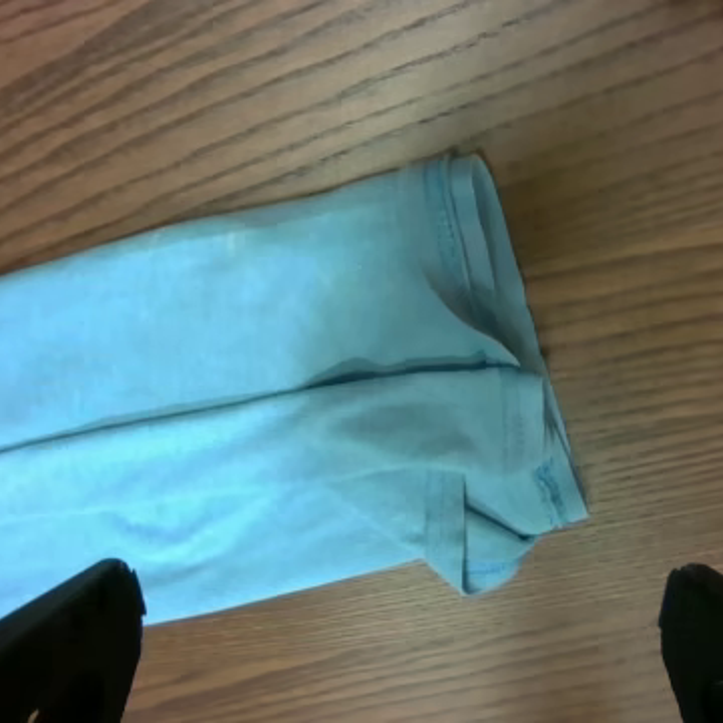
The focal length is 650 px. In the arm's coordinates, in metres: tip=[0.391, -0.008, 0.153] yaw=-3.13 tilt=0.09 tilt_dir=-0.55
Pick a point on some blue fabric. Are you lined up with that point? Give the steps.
Blue fabric: at (233, 404)
Spot straight below the gripper: (434, 294)
Gap right in the picture ~ -0.082 m
Gap up in the picture ~ -0.050 m
Picture right, in the arm's axes = (cos(yaw), sin(yaw)) = (cos(-3.13), sin(-3.13)) = (-1.000, -0.012)
Picture up, in the arm's axes = (-sin(yaw), cos(yaw)) = (0.012, -1.000)
Move = gap right * picture right + gap up * picture up = -0.082 * (-1.000, -0.012) + (-0.050) * (0.012, -1.000) = (0.081, 0.051) m
Goal = tip + move = (0.391, -0.008) + (0.081, 0.051) = (0.472, 0.043) m
Length of the move = sqrt(0.081**2 + 0.051**2) = 0.096 m
Lined up (within 0.02 m)? 0.096 >= 0.02, so no
